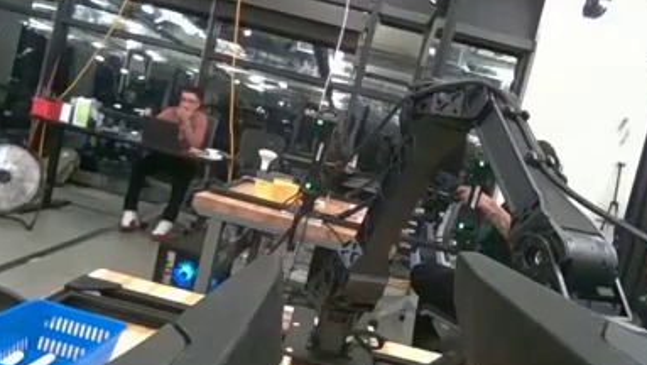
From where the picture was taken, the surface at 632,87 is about 4.31 m away.
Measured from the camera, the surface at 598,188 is 4.43 m away.
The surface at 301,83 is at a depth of 4.60 m.
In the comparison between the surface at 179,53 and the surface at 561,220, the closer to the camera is the surface at 561,220.
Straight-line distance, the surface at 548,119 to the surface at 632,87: 0.67 m.
